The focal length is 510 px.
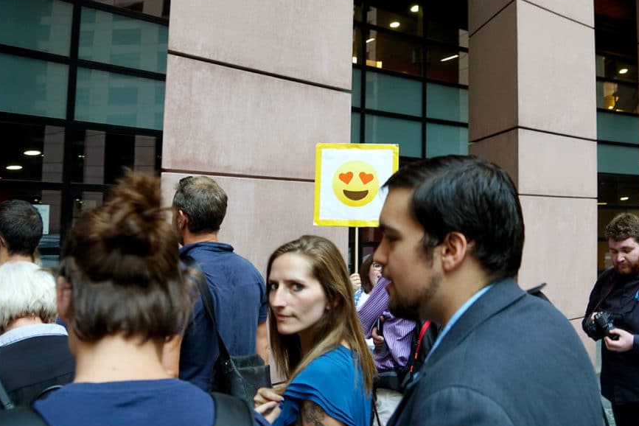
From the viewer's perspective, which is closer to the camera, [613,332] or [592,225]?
[613,332]

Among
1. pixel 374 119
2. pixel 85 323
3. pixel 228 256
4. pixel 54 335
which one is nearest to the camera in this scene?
pixel 85 323

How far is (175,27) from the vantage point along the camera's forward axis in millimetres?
4195

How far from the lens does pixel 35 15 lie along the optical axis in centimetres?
772

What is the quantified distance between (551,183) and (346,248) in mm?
3088

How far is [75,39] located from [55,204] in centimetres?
265

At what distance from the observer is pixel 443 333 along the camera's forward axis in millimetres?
1288

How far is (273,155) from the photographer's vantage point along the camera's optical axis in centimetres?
460

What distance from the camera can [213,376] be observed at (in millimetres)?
2733

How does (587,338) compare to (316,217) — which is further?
(587,338)

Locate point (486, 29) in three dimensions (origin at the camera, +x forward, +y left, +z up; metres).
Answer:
(6.82, -2.23, 2.46)

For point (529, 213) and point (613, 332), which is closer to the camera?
point (613, 332)

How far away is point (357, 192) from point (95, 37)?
20.5 ft

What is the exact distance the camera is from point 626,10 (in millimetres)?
11606

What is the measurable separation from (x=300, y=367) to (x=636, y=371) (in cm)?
278

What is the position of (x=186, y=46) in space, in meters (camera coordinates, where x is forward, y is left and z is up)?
(4.22, 1.11, 1.39)

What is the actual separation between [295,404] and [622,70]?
1477 cm

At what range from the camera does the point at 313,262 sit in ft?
7.81

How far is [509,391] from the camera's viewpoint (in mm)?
1060

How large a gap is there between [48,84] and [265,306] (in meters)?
6.45

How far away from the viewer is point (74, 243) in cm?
110

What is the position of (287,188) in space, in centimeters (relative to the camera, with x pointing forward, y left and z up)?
(467, 29, 23)

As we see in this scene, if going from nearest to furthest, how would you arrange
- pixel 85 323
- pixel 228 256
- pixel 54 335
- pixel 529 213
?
pixel 85 323 < pixel 54 335 < pixel 228 256 < pixel 529 213
